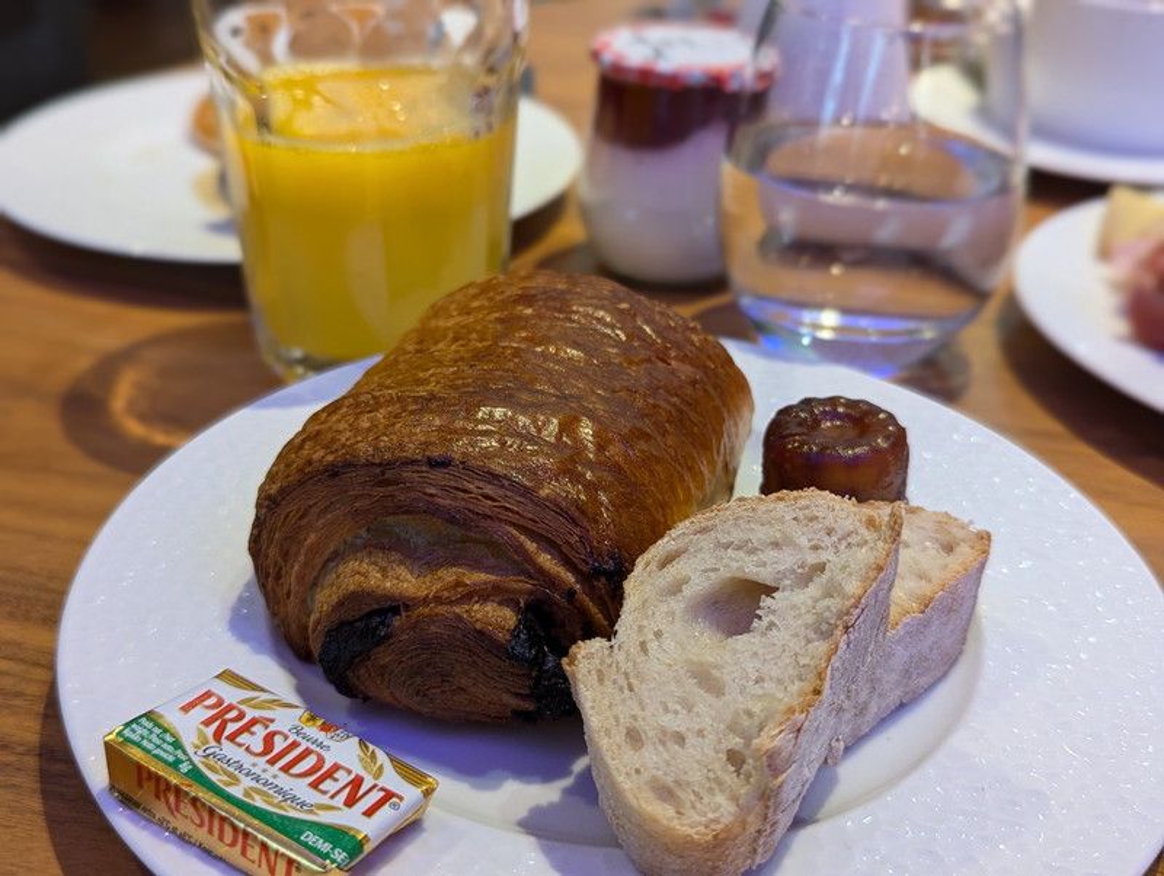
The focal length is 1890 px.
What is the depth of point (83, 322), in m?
0.546
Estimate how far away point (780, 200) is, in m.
0.494
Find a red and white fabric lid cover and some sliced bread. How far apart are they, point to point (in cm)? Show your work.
Red and white fabric lid cover: pixel (683, 57), depth: about 53.3 cm
Sliced bread: pixel (921, 613), depth: about 36.4 cm
Offset in the image plane: about 14.6 cm
Depth offset = 53.3 - 36.4 = 16.9 cm
Distance = sqrt(offset in the image plane^2 + depth offset^2) = sqrt(14.6^2 + 16.9^2) = 22.3 cm
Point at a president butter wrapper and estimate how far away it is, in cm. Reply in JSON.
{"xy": [262, 780], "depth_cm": 32.9}
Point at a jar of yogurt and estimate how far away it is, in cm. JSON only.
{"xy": [665, 144], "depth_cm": 53.5}
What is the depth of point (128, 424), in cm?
49.2
